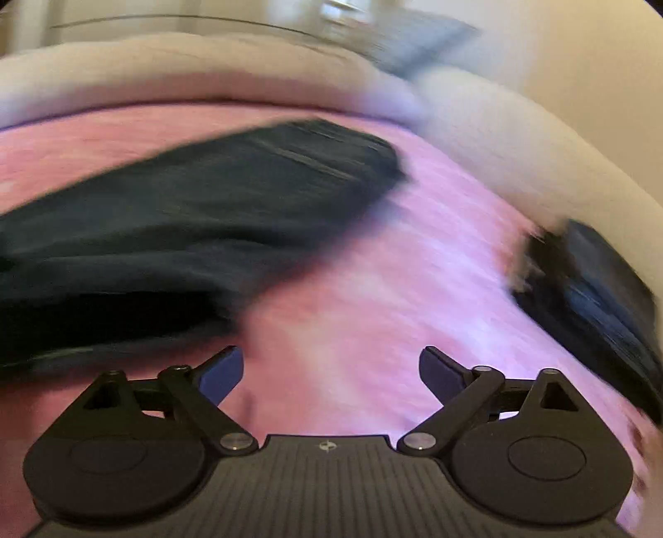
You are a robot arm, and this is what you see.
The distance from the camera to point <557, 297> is 0.324 m.
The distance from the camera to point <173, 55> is 0.470 m.
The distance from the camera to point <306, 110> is 0.670 m.
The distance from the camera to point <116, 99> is 0.448 m.
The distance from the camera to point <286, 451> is 0.055 m.
